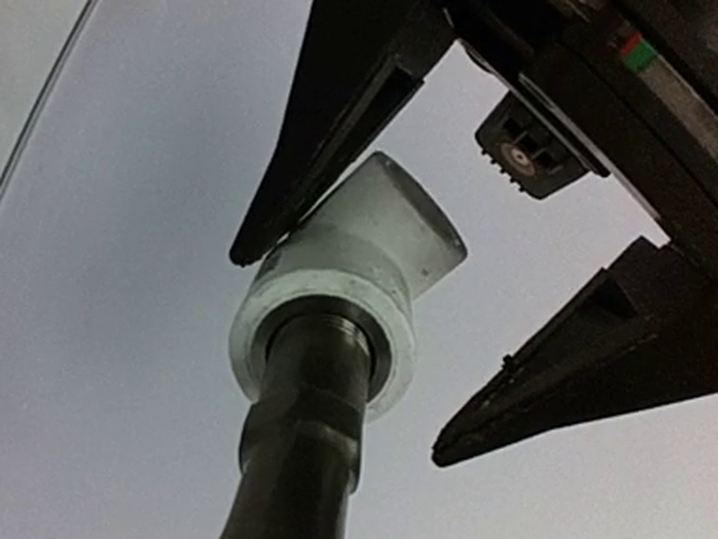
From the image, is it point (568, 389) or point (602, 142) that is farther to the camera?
point (568, 389)

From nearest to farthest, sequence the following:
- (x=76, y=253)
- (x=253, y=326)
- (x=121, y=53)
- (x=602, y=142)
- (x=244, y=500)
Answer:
(x=244, y=500) → (x=602, y=142) → (x=253, y=326) → (x=76, y=253) → (x=121, y=53)

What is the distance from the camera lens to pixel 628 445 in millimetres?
617

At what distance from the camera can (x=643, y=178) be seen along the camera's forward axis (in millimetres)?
102

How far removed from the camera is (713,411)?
63.8 cm

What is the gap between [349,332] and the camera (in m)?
0.12

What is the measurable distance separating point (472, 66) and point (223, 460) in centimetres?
48.3

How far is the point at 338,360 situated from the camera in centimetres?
11.2

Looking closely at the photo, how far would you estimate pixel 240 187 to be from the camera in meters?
0.62

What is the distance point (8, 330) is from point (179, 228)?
19.7 cm

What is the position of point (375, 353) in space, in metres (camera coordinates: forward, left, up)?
(0.127, -0.003, -0.016)

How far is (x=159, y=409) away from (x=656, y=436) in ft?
1.65

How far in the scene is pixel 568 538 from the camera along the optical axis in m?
0.59

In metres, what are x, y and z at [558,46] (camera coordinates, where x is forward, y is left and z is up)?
(0.101, -0.034, 0.037)

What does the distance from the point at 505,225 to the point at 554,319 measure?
1.665ft

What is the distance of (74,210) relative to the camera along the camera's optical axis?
1.945ft

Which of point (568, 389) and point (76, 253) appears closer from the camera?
point (568, 389)

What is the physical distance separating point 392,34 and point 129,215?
53.6cm

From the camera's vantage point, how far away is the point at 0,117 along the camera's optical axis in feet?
1.67

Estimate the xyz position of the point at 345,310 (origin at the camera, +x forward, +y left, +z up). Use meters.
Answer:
(0.125, 0.003, -0.008)

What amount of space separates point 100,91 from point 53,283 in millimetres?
209

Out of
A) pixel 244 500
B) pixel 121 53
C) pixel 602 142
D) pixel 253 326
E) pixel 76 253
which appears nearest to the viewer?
pixel 244 500
